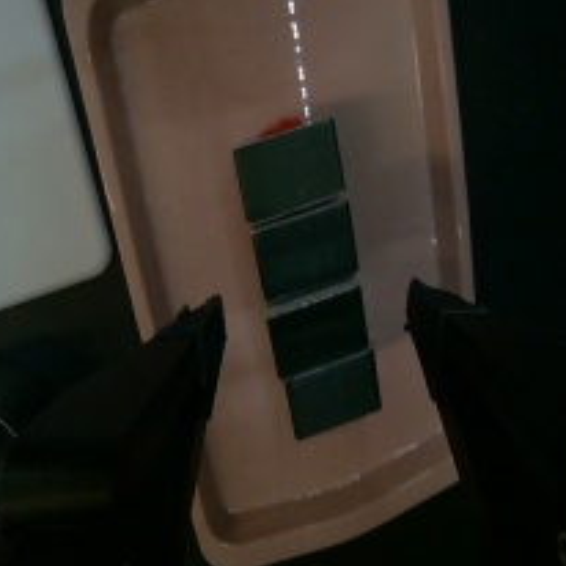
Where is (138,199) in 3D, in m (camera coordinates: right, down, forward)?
(-0.060, -0.026, 0.179)

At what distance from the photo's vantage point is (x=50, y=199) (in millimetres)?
174

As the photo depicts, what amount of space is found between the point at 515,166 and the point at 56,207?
0.663 ft

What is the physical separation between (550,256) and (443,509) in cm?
11.4

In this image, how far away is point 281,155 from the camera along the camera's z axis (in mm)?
151

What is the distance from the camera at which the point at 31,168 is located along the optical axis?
171 millimetres

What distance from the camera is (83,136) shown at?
0.17 metres

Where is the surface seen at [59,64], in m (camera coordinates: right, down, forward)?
(-0.086, -0.063, 0.165)

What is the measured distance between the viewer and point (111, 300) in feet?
0.61

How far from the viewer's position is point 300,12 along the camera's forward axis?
17.0 cm

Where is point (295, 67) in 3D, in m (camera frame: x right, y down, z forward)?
(0.005, -0.067, 0.175)

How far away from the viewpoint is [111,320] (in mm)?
188

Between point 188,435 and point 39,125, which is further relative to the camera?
point 39,125

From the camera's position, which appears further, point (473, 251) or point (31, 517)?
point (473, 251)

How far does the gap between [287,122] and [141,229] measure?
6.9cm

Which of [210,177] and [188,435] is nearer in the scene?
[188,435]

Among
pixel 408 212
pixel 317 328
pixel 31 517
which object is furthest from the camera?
pixel 408 212

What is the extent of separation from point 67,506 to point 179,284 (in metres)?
0.12

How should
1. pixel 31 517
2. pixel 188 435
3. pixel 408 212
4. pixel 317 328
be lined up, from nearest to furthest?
pixel 31 517
pixel 188 435
pixel 317 328
pixel 408 212

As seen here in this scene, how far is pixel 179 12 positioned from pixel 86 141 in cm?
5.4

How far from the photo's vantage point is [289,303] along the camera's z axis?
161 millimetres

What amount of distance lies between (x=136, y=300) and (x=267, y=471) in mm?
90

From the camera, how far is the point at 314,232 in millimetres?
156
